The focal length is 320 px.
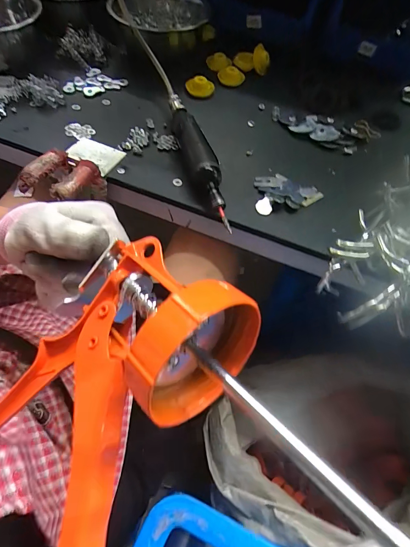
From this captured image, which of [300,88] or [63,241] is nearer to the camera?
[63,241]

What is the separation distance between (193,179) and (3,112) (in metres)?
0.33

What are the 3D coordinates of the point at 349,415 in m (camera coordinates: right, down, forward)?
(0.310, 0.304, 0.679)

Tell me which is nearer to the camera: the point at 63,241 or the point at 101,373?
the point at 101,373

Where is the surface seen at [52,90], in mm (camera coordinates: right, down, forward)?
(-248, -297, 517)

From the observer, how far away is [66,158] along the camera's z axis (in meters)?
0.42

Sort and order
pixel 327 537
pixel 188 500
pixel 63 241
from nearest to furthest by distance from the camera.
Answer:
pixel 63 241, pixel 188 500, pixel 327 537

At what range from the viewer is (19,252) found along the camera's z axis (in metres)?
0.21

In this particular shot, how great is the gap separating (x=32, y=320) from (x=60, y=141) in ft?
0.89

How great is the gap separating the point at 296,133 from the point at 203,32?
0.24m

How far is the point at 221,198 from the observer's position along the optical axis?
395 mm

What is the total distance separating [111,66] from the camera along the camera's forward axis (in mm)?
623

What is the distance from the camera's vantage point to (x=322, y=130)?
0.49 meters

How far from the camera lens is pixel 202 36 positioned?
54.3cm

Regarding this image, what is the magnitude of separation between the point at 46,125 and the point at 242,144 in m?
0.30

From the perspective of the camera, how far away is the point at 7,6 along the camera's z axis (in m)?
0.57

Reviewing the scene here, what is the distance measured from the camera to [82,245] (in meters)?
0.18

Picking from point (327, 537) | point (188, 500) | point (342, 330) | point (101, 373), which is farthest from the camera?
point (342, 330)

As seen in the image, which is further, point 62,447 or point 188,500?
point 188,500

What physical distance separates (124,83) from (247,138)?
24.4 centimetres

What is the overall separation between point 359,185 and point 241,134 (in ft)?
0.62

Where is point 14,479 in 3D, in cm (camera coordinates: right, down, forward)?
(-10.9, 11.8, 18.2)

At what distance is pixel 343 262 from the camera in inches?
14.10
